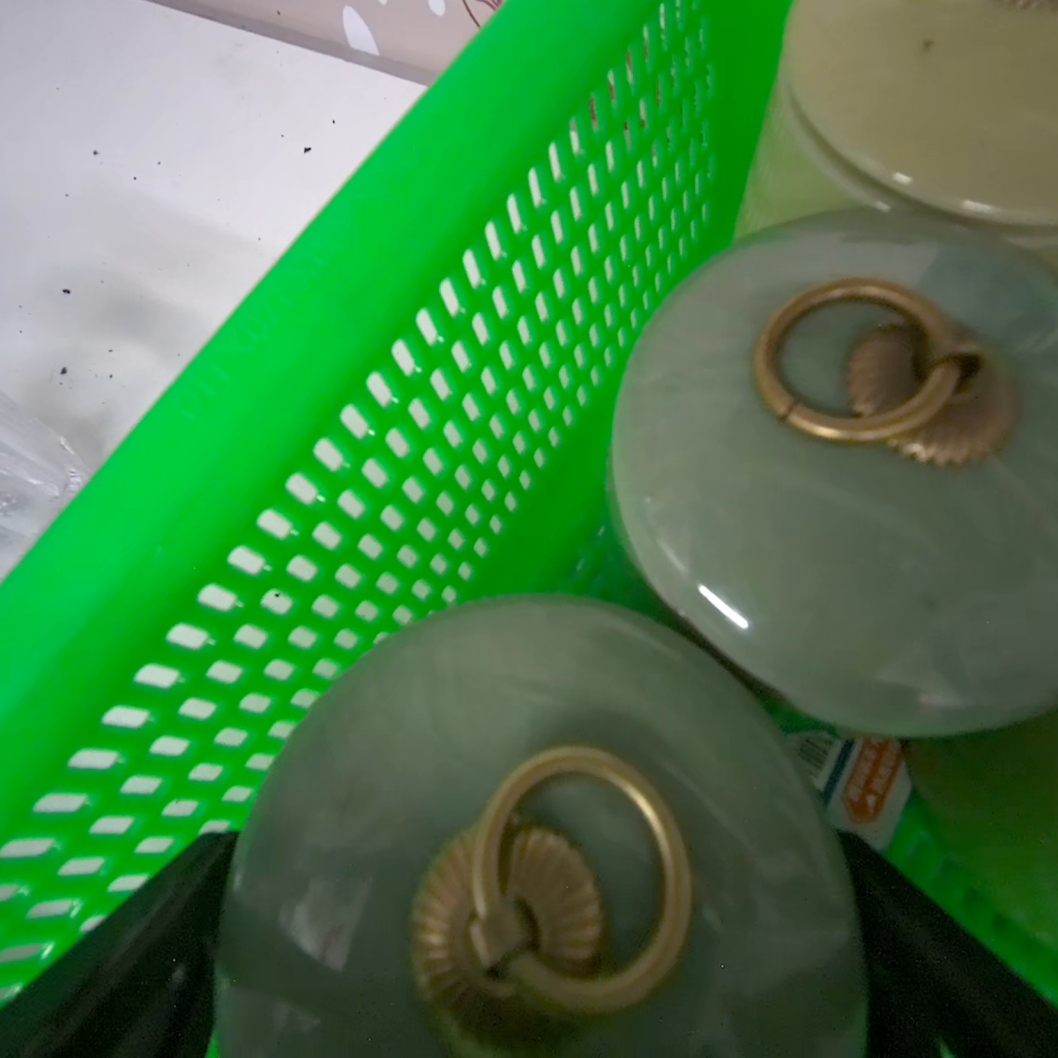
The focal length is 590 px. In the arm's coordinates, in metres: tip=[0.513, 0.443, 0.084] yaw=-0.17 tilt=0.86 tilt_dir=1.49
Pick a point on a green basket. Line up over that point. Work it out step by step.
Green basket: at (362, 468)
Where the gripper would land: (524, 862)
Gap right in the image ≈ -0.030 m
Gap up in the image ≈ 0.062 m
Image right, in the arm's axes = (cos(yaw), sin(yaw)) = (cos(-0.17), sin(-0.17)) = (0.986, -0.169)
Image up, in the arm's axes = (-sin(yaw), cos(yaw)) = (0.169, 0.986)
Move = gap right × image right + gap up × image up = -0.030 × (0.986, -0.169) + 0.062 × (0.169, 0.986) = (-0.019, 0.066) m
Target = tip + move = (0.513, 0.443) + (-0.019, 0.066) = (0.494, 0.509) m
Distance to move = √((-0.019)² + 0.066²) = 0.069 m
Lined up already (within 0.02 m)? 0.069 ≥ 0.02, so no
